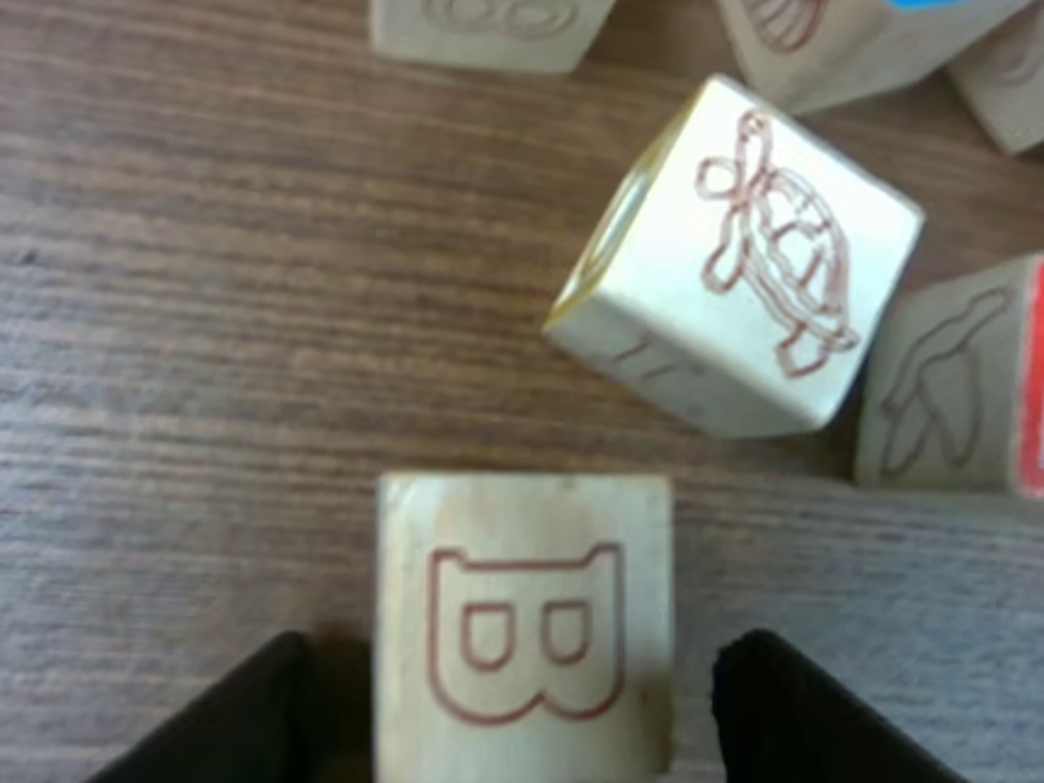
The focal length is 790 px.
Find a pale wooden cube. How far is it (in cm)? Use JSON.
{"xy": [522, 643], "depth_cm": 7.8}
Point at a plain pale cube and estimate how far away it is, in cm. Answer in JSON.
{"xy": [478, 13], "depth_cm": 10.1}
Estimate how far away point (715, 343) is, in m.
0.09
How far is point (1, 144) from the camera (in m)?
0.10
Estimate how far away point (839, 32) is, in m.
0.10
